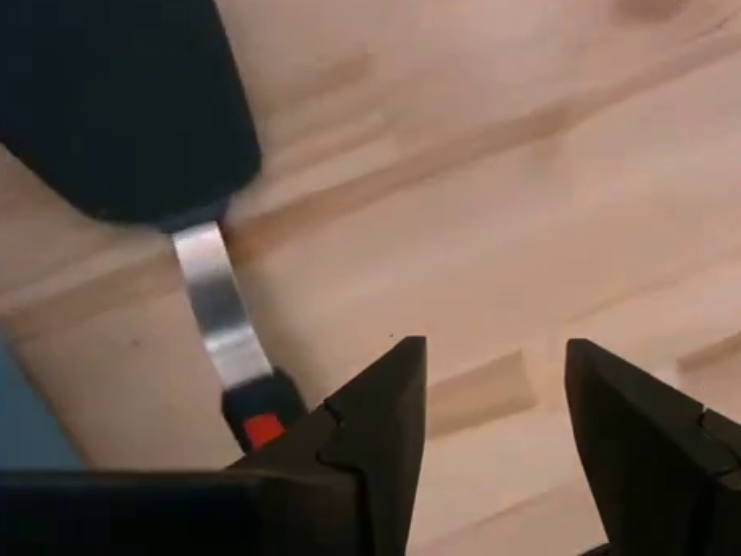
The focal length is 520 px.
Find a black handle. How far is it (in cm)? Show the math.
Pixel: (263, 405)
Edge pixels: (229, 426), (295, 390)
Span in pixels = √((295 - 229)² + (426 - 390)²) = 75 px
Physical span ≈ 2.7 cm
Distance from the camera = focal length × physical span / span in pixels = 520 × 2.7 / 75 = 18.7 cm
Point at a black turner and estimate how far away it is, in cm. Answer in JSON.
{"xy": [84, 62], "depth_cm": 14.1}
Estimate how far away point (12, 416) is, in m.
0.162
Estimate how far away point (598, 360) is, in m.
0.089
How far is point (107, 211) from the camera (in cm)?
16.7
